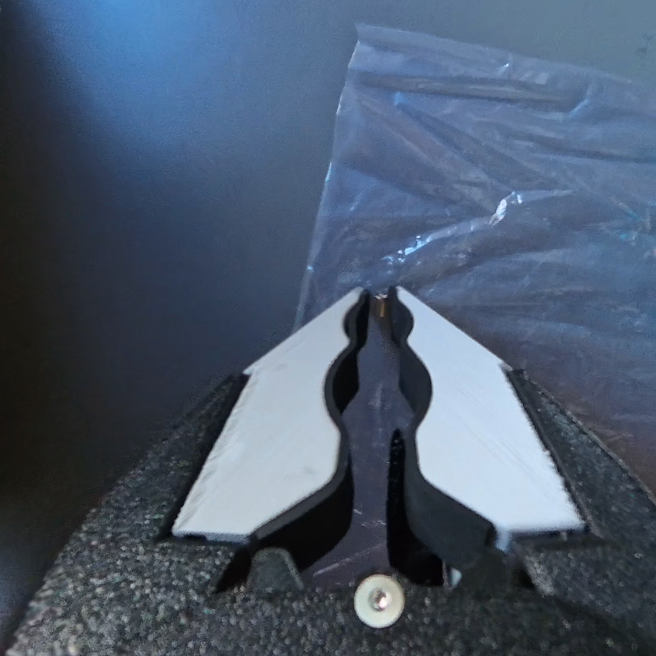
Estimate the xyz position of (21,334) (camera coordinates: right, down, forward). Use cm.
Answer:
(-13.5, 0.3, 21.0)

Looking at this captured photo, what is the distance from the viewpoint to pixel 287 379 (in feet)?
0.311

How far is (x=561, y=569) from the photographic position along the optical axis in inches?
2.12

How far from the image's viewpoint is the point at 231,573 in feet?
0.200

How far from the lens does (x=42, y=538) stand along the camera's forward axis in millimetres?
240

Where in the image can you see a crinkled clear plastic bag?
(506, 213)

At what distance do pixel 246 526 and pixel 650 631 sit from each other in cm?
5.6

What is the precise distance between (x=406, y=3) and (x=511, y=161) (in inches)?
2.30

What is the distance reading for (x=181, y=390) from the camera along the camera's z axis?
7.51 inches

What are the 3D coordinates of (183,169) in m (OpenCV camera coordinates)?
(-0.052, -0.059, 0.166)

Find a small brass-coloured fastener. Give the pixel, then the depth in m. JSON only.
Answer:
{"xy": [380, 308], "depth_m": 0.154}

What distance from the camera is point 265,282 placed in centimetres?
16.7

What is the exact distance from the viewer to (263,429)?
0.271ft

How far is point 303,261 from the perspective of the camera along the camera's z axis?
0.160 metres
